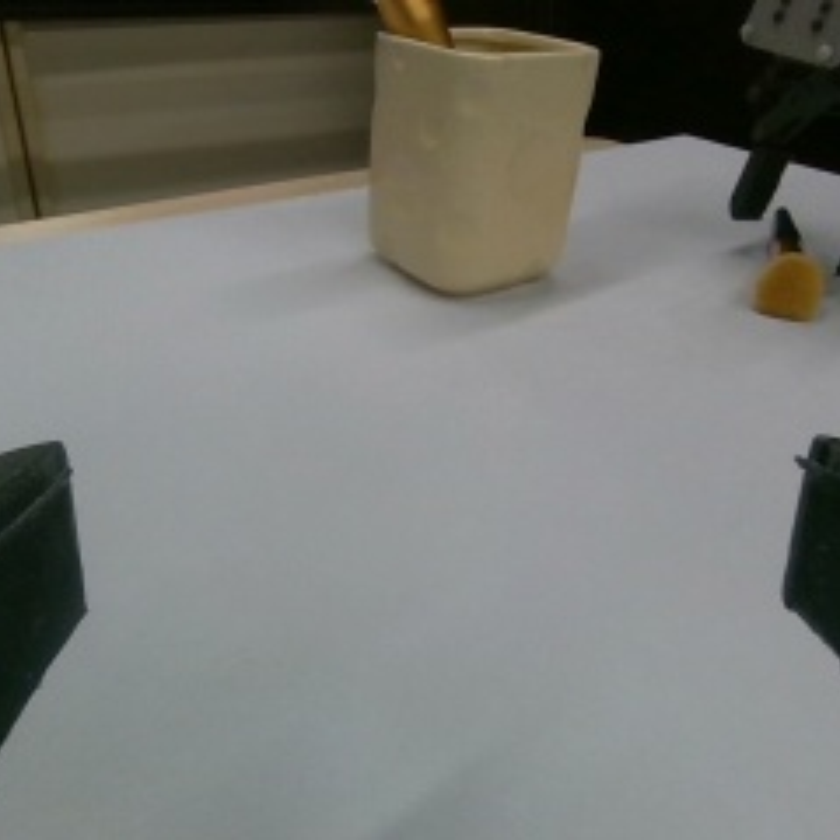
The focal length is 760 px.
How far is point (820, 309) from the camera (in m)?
0.379
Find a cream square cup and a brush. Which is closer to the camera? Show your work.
Cream square cup: pixel (484, 103), depth ≈ 31.3 cm
Brush: pixel (792, 281), depth ≈ 36.1 cm
Depths: 31.3 < 36.1
Closer to the camera: cream square cup
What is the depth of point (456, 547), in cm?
22.5
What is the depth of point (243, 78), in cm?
156.2
